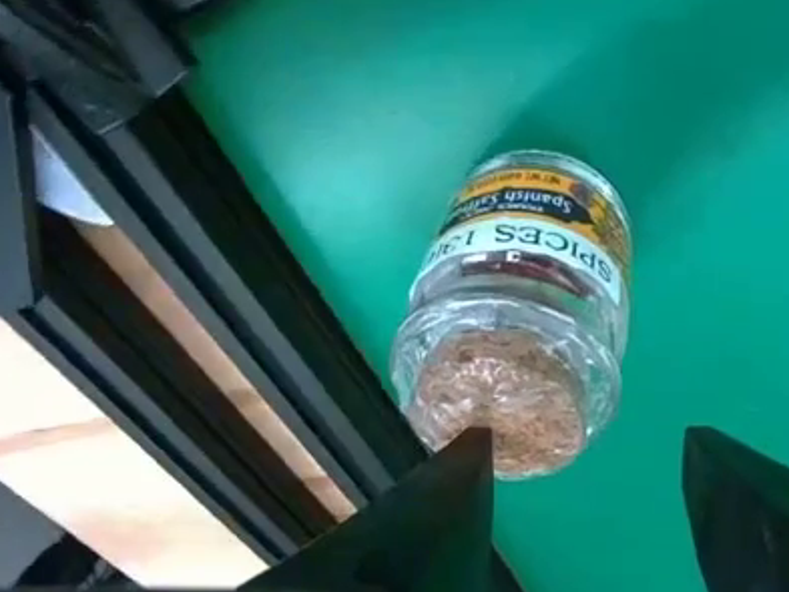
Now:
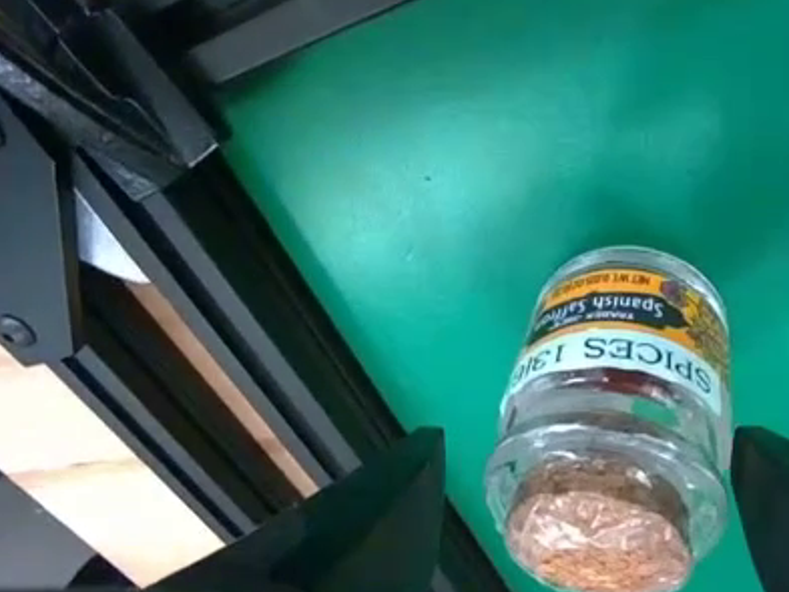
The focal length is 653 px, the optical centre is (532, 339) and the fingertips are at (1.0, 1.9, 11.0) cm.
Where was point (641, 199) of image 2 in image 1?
[562, 112]
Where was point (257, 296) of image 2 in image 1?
[225, 233]
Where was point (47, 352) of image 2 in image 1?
[3, 303]
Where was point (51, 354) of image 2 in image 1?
[8, 305]
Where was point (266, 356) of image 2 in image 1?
[236, 295]
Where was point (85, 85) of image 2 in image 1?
[46, 6]
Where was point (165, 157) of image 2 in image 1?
[131, 86]
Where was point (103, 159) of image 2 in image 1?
[63, 89]
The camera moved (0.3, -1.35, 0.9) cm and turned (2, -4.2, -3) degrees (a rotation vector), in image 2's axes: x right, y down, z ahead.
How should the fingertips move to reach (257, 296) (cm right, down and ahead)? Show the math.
Match in image 1: (225, 233)
Lens distortion: small
Corrected for the turn = (225, 233) rotated by (-2, 4.2, 3) degrees = (288, 245)
Parallax in y = 245 − 296 = -51 px
Pixels from centre = 245 − 339 = -94 px
Depth = (focal length × move down − pixels from centre × move ahead) ÷ parallax = (653 × (-1.35) − (-94) × 0.9) ÷ (-51) = (-881.55 − (-84.6)) ÷ (-51) = -796.95 ÷ (-51) = 15.6 cm
Right of the camera = (x − centre x) × depth ÷ focal length = (257 − 532) × 15.6 ÷ 653 = -6.6 cm
Down from the camera = (y − centre y) × depth ÷ focal length = (296 − 339) × 15.6 ÷ 653 = -1.0 cm
Offset = (right, down, depth) − fingertips = (-6.6, -1.0, 15.6) − (1.0, 1.9, 11.0) = (-7.6, -2.9, 4.6) cm
Between the fingers? no
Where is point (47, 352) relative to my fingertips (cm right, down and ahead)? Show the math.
Match in image 1: (3, 303)
Lens distortion: small
Corrected for the turn = (3, 303) rotated by (-2, 4.2, 3) degrees = (81, 302)
Parallax in y = 302 − 352 = -50 px
Pixels from centre = 302 − 339 = -37 px
Depth = (focal length × move down − pixels from centre × move ahead) ÷ parallax = (653 × (-1.35) − (-37) × 0.9) ÷ (-50) = (-881.55 − (-33.3)) ÷ (-50) = -848.25 ÷ (-50) = 17.0 cm
Right of the camera ≈ -12.8 cm
Down from the camera ≈ 0.3 cm
Offset = (right, down, depth) − fingertips = (-12.8, 0.3, 17.0) − (1.0, 1.9, 11.0) = (-13.8, -1.6, 6.0) cm
Between the fingers? no
